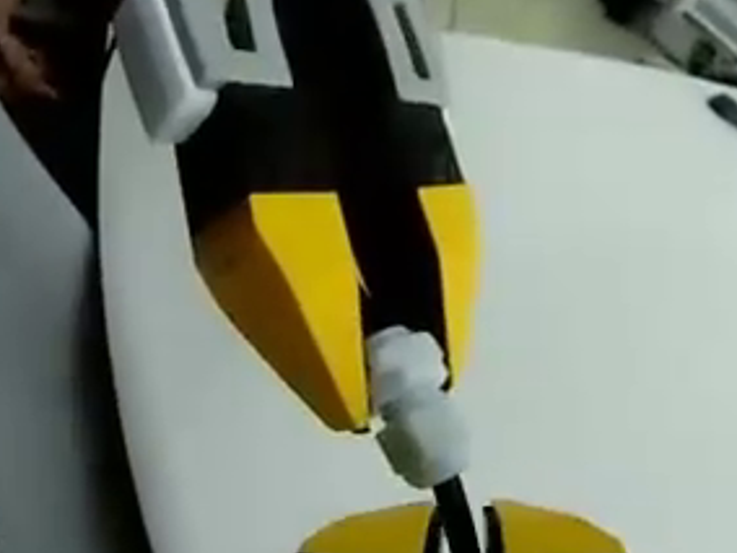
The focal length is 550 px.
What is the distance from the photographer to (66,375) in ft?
0.888

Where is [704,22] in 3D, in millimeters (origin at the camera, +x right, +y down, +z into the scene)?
(1689, -1294, 2200)

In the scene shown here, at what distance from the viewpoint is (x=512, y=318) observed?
0.392 meters

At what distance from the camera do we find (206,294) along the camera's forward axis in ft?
1.097

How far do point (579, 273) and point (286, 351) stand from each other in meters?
0.393

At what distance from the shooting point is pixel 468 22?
233.7 cm

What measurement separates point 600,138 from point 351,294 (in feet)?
1.915

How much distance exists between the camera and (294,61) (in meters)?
0.105

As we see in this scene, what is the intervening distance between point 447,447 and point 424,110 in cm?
7.7

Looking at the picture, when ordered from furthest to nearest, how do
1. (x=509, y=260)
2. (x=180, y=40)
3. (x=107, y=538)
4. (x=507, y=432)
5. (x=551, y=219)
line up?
(x=551, y=219), (x=509, y=260), (x=507, y=432), (x=107, y=538), (x=180, y=40)

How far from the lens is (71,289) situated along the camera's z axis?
11.77 inches

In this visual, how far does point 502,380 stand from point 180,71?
0.316 metres

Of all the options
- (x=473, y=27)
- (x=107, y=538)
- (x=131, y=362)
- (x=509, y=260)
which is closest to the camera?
(x=107, y=538)

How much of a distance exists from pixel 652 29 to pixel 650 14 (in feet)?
0.356

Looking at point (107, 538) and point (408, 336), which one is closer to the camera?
point (408, 336)

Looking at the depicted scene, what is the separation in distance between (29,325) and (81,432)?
62 mm

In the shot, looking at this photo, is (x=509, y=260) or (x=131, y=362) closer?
(x=131, y=362)

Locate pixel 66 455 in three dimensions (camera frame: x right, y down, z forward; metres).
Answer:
(-0.159, 0.094, 0.245)

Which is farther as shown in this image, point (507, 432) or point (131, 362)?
point (507, 432)

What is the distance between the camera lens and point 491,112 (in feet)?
1.791

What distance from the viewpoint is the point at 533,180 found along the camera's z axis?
19.65 inches

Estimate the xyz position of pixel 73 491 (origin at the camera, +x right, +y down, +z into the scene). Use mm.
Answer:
(-153, 110, 236)

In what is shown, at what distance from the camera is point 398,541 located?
0.285ft
